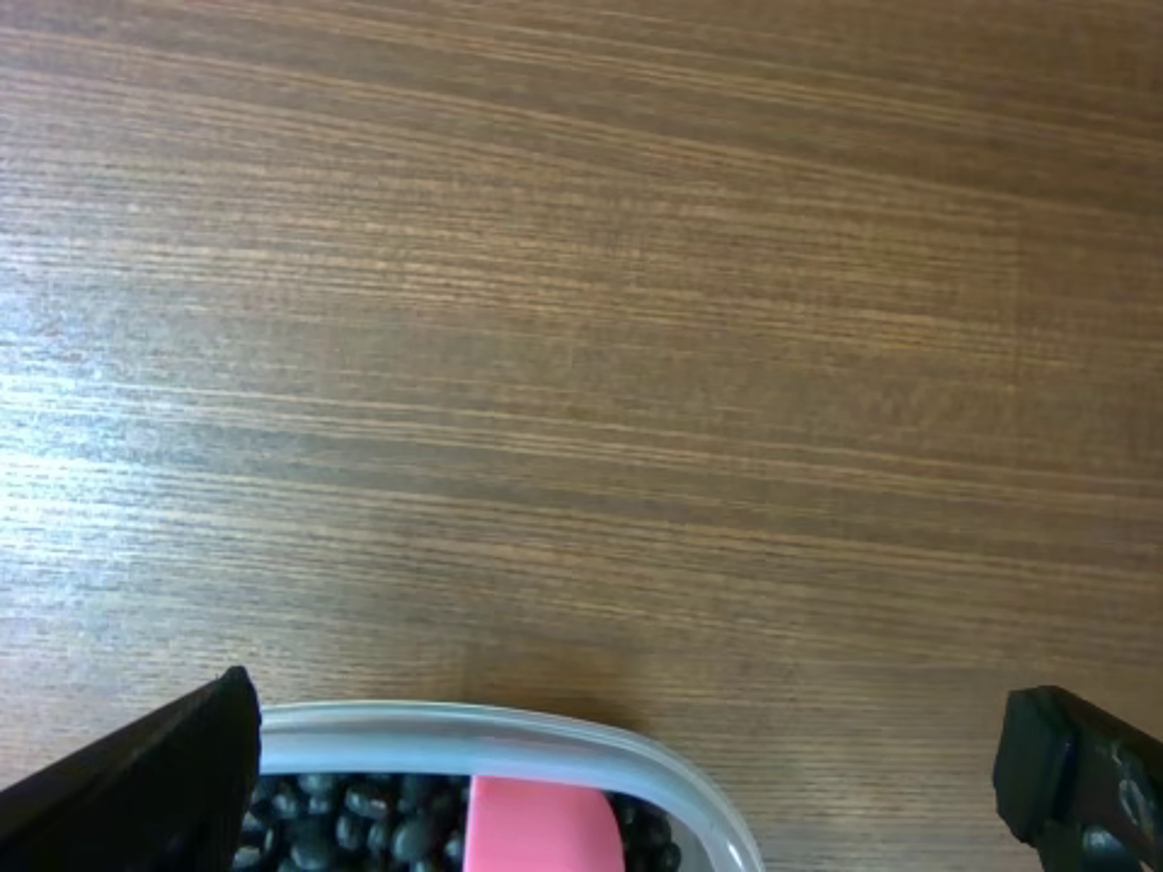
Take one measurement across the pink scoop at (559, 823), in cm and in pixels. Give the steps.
Physical span: about 3.3 cm
Edge pixels: (468, 823), (616, 823)
Apparent span = 616 - 468 = 148 px
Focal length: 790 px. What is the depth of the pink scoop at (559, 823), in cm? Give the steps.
Distance = focal length * physical span / apparent span = 790 * 3.3 / 148 = 17.6 cm
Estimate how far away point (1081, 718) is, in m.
0.083
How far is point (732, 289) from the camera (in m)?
0.249
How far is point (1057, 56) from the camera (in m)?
0.262
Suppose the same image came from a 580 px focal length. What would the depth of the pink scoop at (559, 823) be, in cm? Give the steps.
Distance = focal length * physical span / apparent span = 580 * 3.3 / 148 = 12.9 cm
